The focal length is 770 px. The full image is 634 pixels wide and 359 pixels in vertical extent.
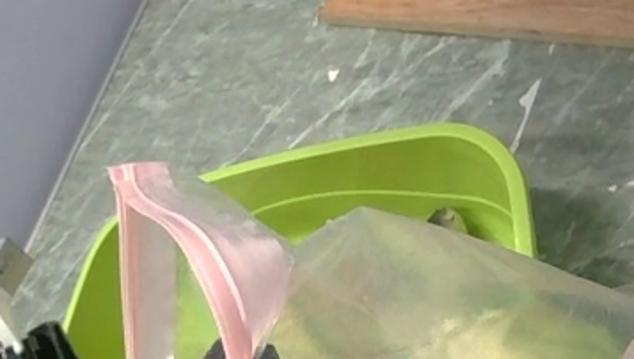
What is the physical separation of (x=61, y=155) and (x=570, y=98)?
60.3 cm

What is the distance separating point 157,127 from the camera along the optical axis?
75.2 centimetres

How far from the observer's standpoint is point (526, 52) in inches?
20.88

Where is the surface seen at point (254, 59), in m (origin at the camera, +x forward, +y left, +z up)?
(0.708, 0.057, 0.107)

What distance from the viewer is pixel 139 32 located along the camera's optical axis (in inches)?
33.89

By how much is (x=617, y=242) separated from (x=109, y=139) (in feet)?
1.756

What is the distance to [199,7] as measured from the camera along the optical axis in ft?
2.644

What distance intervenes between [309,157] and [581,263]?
0.174 m

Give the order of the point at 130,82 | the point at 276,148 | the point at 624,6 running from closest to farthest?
the point at 624,6
the point at 276,148
the point at 130,82

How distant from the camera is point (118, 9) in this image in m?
0.929

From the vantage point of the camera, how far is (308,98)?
2.101 ft

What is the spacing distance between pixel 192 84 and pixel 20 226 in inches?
11.05

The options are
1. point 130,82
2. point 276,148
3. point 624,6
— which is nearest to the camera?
point 624,6

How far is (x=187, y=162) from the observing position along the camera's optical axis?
0.696 m

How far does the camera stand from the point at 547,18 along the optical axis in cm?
52.0

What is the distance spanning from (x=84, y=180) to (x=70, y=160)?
0.191ft

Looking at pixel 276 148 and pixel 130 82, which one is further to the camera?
pixel 130 82

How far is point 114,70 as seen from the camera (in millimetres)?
877

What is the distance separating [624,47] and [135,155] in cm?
45.5

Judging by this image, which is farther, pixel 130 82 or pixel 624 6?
pixel 130 82

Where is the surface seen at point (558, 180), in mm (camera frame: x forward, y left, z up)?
(470, -143, -1)

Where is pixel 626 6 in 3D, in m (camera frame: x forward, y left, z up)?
(0.488, -0.186, 0.103)
